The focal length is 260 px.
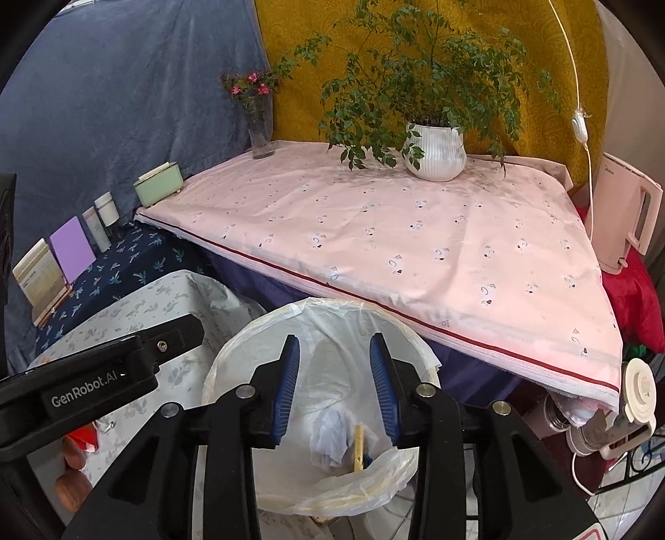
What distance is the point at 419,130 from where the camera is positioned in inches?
18.84

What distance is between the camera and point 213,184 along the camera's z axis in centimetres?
79.5

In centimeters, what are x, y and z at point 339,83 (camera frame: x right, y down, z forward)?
(1.1, -40.7, 42.1)

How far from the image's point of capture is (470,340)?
0.790ft

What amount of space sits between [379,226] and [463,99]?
31.0 centimetres

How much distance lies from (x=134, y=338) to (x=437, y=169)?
1.993 ft

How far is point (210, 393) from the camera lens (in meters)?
0.238

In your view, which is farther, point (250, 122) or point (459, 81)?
point (250, 122)

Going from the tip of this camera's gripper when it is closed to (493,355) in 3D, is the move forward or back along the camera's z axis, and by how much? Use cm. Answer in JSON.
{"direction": "forward", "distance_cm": 9.7}

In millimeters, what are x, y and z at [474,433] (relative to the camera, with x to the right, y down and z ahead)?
(43, 48, 60)

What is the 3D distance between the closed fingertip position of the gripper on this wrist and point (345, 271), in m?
0.203

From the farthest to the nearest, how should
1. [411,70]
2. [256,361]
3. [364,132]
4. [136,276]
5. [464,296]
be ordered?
[136,276]
[364,132]
[411,70]
[256,361]
[464,296]

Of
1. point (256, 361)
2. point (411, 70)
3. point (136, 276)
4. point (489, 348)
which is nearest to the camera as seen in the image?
point (489, 348)

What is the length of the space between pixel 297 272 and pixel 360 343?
0.133 m

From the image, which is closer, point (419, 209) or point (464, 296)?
point (464, 296)

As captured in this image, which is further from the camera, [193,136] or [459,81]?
[193,136]

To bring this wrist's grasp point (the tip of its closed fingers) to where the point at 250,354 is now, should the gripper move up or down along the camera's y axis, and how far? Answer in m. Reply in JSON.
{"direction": "down", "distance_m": 0.060}

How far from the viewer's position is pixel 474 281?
0.290 meters

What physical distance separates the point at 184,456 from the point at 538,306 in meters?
0.350

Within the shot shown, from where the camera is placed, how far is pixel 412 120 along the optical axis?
0.534 m

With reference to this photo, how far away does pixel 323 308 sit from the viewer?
12.97 inches

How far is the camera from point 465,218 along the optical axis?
0.410 m

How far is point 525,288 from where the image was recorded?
10.52 inches

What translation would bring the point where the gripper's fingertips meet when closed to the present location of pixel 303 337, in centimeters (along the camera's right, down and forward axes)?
(-4.4, 4.4, 22.3)

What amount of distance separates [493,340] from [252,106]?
1.120 metres

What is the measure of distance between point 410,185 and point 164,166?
33.43 inches

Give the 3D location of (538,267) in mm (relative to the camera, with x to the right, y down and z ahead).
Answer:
(303, -18, 294)
